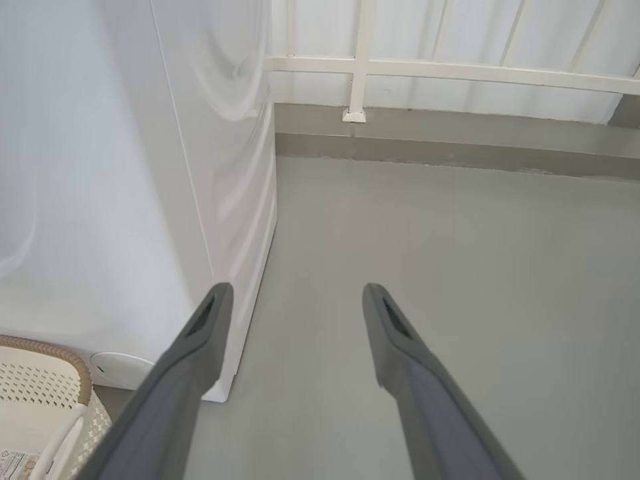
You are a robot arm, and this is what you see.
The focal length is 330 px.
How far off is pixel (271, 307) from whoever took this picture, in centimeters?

59.0 cm

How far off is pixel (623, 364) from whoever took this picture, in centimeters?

55.2 cm

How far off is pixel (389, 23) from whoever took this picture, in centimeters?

106.6 cm

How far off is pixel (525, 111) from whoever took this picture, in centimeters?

122.0 cm

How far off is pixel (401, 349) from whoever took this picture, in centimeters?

8.0 cm

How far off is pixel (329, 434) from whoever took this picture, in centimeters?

42.8 cm

